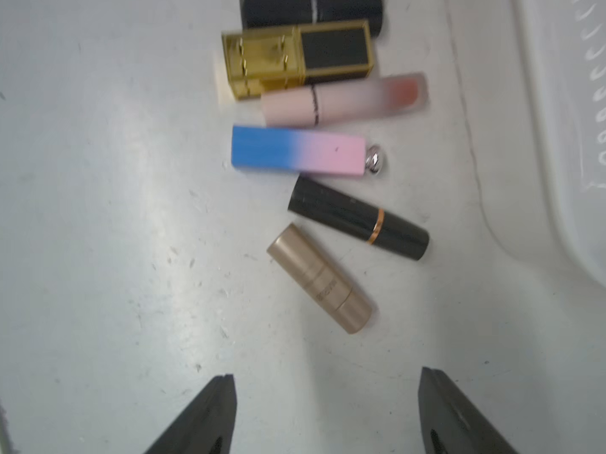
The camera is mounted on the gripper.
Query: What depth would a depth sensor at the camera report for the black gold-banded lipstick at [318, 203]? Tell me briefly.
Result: The estimated depth of the black gold-banded lipstick at [318, 203] from the camera is 15.6 centimeters.
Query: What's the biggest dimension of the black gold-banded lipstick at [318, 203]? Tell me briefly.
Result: The real-world length of the black gold-banded lipstick at [318, 203] comes to approximately 8.0 centimeters.
